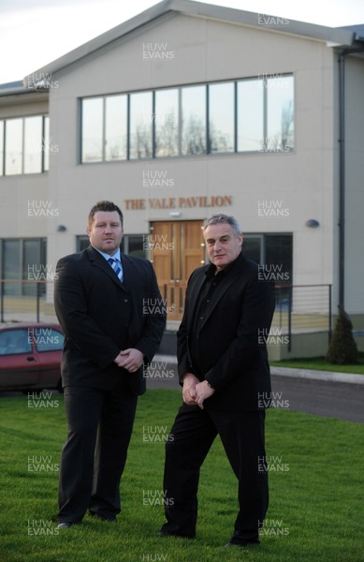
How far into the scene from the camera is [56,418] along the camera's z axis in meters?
14.5

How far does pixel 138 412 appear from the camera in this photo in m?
15.1

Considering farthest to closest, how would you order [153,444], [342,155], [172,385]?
[342,155] > [172,385] > [153,444]

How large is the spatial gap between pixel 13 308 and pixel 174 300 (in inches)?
259

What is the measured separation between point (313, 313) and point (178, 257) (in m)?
4.28

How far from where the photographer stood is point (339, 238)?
75.0 ft

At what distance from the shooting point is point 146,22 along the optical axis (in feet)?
83.4

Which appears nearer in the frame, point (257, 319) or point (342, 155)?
point (257, 319)

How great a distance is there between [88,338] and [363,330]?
17.7m

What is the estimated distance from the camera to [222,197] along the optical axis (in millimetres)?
24484

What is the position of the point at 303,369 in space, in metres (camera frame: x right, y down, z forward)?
(2.52, 1.83, 19.97)

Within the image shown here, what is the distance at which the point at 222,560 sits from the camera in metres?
5.48

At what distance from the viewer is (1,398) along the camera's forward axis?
16219mm

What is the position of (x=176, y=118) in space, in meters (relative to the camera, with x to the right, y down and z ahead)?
(-0.15, -4.27, 25.38)

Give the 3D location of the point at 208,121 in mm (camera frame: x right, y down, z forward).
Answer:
(675, -4112, 24859)

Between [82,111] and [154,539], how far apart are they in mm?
22176

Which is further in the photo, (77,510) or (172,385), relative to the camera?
(172,385)

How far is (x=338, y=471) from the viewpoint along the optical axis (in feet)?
35.7

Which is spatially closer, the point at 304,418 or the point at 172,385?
the point at 304,418

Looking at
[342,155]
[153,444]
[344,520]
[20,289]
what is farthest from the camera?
[20,289]

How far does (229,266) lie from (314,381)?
13307 mm

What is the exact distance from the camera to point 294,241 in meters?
23.3

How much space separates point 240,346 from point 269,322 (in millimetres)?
289
